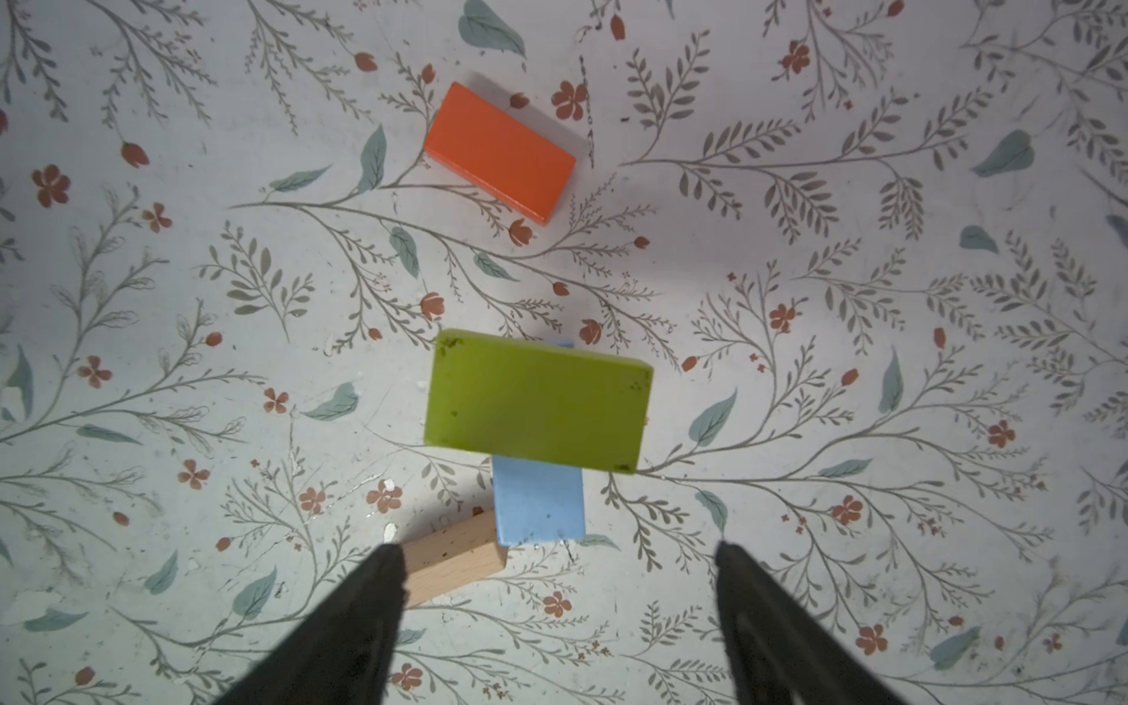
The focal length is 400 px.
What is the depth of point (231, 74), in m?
0.174
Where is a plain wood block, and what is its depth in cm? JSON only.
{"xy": [456, 556], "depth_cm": 17.4}
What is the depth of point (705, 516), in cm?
20.9
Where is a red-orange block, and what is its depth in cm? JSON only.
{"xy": [479, 143], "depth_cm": 16.9}
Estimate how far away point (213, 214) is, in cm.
18.0
